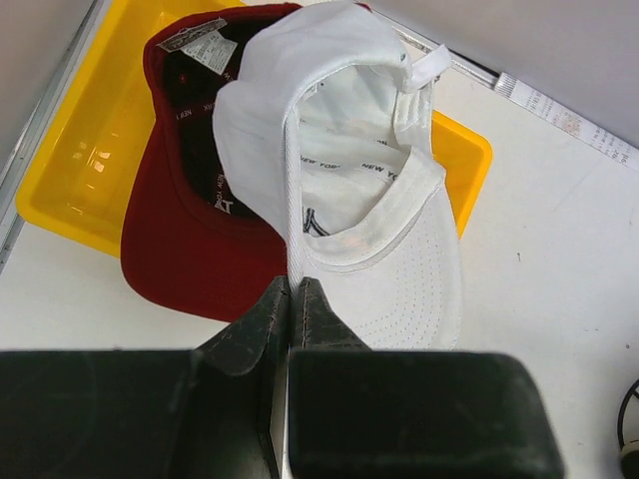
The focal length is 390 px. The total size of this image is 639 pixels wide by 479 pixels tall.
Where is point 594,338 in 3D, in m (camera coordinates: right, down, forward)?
(0.365, 0.123, 0.500)

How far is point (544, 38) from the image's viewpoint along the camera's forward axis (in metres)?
0.401

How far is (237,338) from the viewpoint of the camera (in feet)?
0.287

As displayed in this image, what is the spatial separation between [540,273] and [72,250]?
1.729 feet

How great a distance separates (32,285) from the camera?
0.367 m

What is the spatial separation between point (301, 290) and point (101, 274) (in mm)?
322

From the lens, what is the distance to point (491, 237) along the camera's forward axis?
0.468 metres

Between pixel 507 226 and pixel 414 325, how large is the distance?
0.300m

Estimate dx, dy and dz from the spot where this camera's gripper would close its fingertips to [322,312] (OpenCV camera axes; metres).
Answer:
(0.008, 0.002, -0.044)

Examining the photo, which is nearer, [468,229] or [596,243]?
[468,229]

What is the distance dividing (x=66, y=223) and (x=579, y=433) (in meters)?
0.628

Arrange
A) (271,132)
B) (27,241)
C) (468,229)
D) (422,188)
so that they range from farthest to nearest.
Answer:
(468,229) → (27,241) → (422,188) → (271,132)

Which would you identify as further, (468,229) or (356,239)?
(468,229)

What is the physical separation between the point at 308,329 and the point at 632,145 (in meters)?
0.624

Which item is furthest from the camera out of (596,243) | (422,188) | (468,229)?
(596,243)

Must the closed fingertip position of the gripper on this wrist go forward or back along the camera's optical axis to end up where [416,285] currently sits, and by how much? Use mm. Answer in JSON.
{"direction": "forward", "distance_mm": 97}

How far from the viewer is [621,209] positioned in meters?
0.507

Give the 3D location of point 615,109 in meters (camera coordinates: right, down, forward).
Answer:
(0.364, -0.161, 0.464)

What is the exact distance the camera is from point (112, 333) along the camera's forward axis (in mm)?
382

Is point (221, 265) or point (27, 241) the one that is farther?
point (27, 241)

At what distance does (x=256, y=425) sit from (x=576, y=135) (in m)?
0.581

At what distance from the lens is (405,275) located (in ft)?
0.803

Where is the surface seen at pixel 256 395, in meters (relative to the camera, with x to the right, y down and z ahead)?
(-0.009, 0.025, 0.064)

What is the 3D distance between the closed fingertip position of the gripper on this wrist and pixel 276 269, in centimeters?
19.6

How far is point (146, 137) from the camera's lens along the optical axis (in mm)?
388

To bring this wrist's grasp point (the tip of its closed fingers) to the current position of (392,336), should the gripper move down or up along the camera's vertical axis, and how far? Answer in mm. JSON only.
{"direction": "down", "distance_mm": 39}

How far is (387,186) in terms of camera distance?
0.255 m
